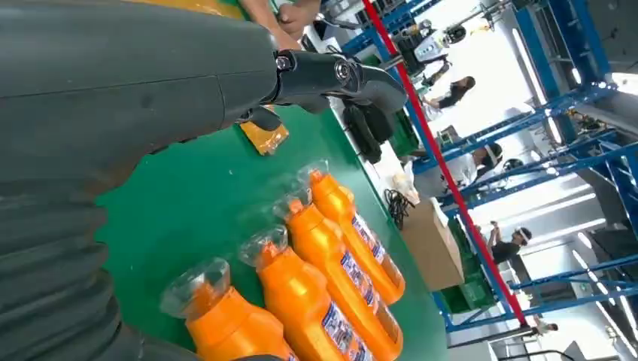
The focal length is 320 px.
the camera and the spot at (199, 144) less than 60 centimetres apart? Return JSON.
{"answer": true}
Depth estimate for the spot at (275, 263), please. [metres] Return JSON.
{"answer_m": 0.366}
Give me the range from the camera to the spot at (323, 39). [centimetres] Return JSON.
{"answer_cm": 119.8}
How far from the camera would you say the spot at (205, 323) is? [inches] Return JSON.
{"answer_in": 10.3}
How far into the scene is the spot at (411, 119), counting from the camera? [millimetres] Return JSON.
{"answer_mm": 2591}
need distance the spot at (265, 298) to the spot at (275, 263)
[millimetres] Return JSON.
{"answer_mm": 45}
